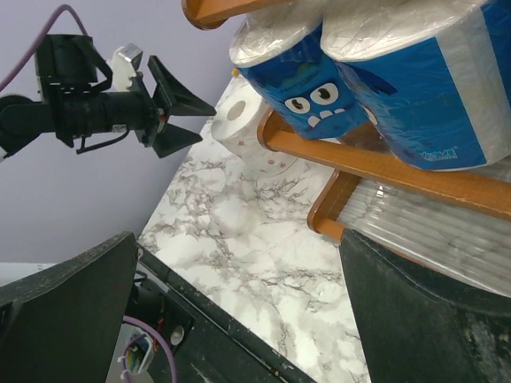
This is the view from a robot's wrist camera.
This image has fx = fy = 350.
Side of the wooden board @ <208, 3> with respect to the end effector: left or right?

left

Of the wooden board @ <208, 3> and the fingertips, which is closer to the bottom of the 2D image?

the fingertips

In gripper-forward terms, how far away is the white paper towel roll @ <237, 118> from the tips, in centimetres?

34.5 centimetres

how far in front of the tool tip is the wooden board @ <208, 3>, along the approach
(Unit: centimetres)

21.1 centimetres

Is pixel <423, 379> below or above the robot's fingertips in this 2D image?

below

